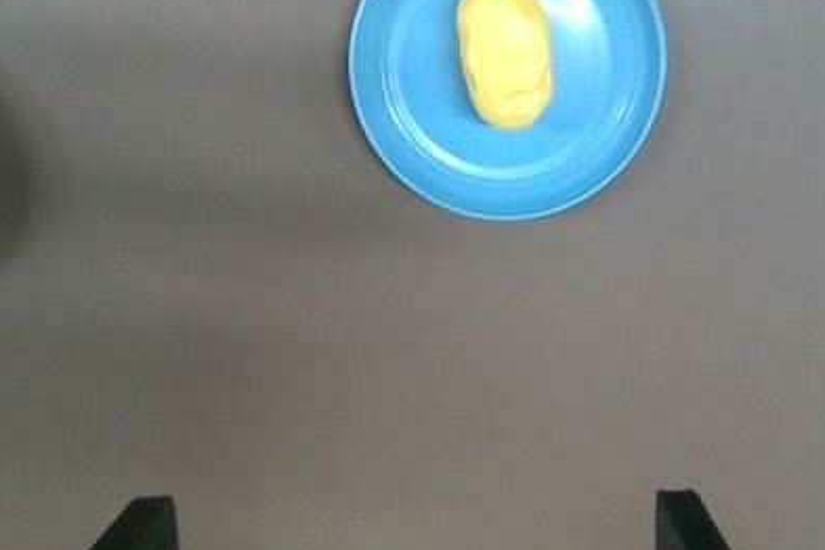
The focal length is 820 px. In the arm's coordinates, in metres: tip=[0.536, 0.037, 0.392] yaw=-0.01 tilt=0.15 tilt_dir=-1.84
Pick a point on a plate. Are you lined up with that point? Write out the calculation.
Plate: at (481, 171)
Going straight down, the gripper lands at: (470, 154)
Error right in the picture ≈ 0.007 m
Error up in the picture ≈ -0.012 m
Picture right, in the arm's axes = (cos(yaw), sin(yaw)) = (cos(-0.01), sin(-0.01)) = (1.000, -0.010)
Picture up, in the arm's axes = (-sin(yaw), cos(yaw)) = (0.010, 1.000)
Move = error right × picture right + error up × picture up = 0.007 × (1.000, -0.010) + (-0.012) × (0.010, 1.000) = (0.007, -0.012) m
New position = tip + move = (0.536, 0.037) + (0.007, -0.012) = (0.543, 0.025) m
Distance to move = √(0.007² + (-0.012)²) = 0.014 m
Lined up (within 0.02 m)? 0.014 < 0.02, so yes
